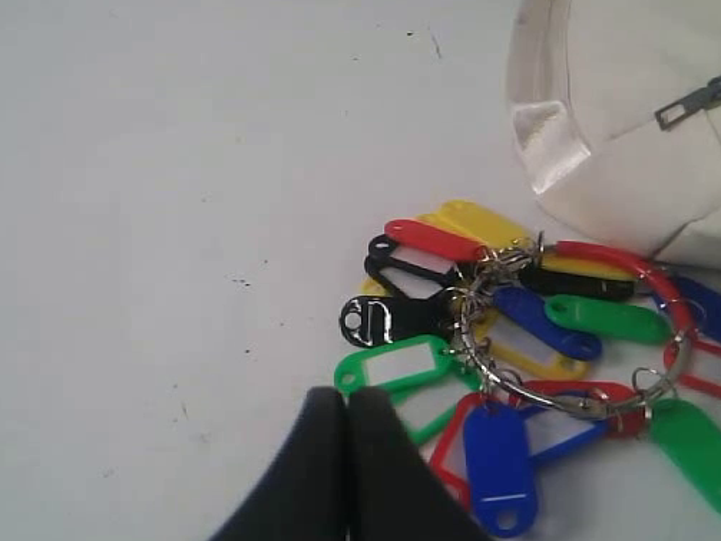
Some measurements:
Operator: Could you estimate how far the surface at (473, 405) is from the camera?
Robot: ~26.3 centimetres
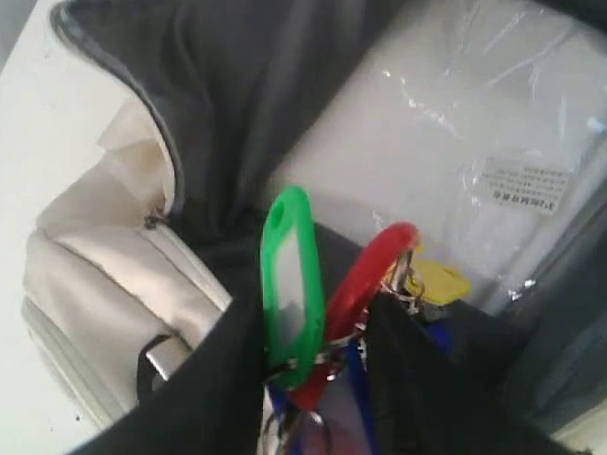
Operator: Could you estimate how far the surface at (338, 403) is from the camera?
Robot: ~11.3 centimetres
